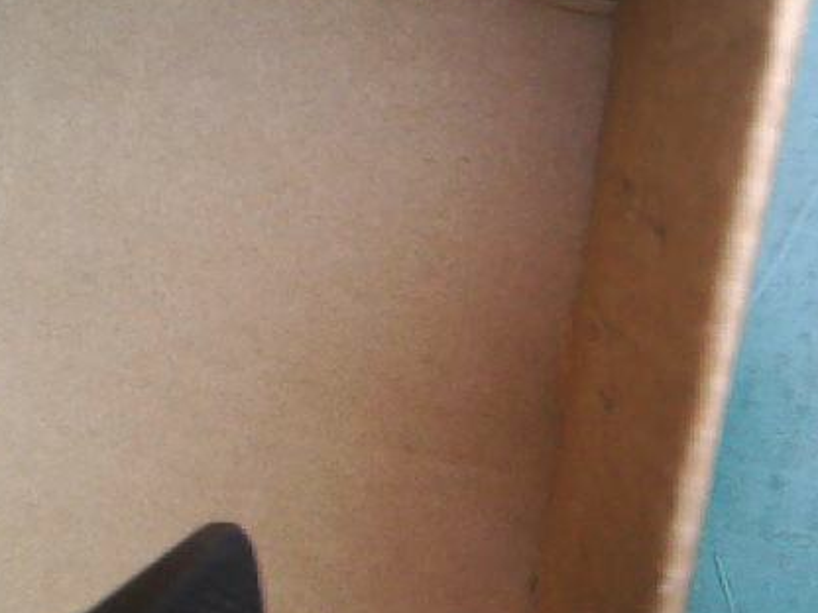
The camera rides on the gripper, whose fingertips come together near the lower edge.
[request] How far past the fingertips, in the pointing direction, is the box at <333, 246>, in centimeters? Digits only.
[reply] 7.8
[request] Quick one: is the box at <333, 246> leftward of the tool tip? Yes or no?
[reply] Yes
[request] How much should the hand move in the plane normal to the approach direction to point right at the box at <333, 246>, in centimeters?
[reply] 4.1 left, 2.3 up
